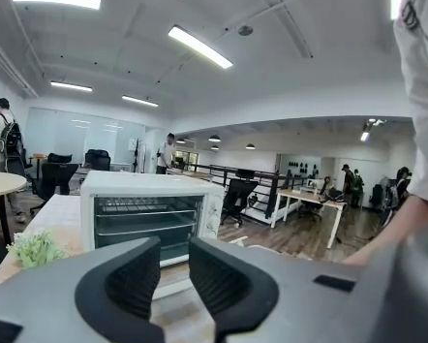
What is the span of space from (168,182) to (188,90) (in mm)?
5278

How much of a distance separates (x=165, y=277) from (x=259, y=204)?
3.698 meters

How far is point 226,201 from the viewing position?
2.787 metres

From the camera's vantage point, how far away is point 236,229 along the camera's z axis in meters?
2.688

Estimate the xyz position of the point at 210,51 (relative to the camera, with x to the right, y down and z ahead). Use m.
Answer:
(0.045, -1.857, 1.907)

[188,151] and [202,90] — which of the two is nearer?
[202,90]

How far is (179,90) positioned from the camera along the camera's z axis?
15.633ft

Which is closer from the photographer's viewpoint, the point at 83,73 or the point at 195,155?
the point at 83,73

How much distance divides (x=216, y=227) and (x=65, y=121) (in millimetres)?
5541

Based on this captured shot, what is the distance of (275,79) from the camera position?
2978 mm

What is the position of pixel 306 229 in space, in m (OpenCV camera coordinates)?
(2.088, 1.249, 3.058)

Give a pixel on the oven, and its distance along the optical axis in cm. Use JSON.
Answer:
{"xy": [147, 212], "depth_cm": 38.5}

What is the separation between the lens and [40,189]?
106.9 cm

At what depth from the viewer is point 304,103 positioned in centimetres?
263.5

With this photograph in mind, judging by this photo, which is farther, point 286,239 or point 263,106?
point 263,106

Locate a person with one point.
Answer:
(3, 135)

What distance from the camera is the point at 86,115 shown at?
136.45 inches

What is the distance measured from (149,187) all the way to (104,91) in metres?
5.691

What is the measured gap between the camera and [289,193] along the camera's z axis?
288.7cm
